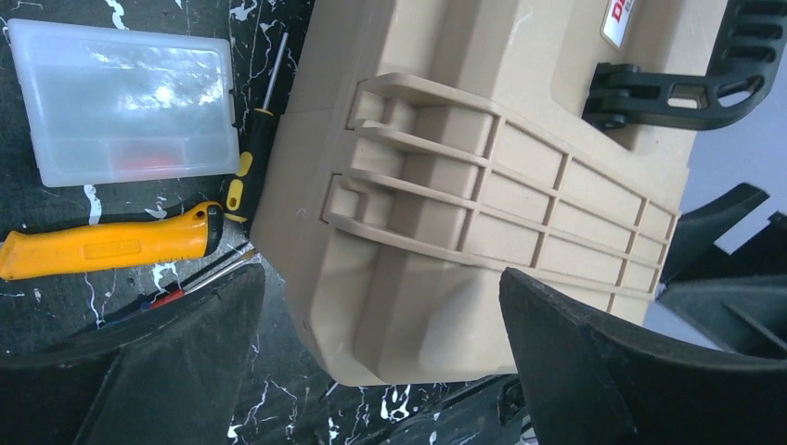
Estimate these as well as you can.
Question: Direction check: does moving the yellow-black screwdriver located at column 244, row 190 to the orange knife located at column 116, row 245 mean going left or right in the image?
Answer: Left.

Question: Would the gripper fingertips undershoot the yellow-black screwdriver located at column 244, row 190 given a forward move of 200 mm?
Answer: No.

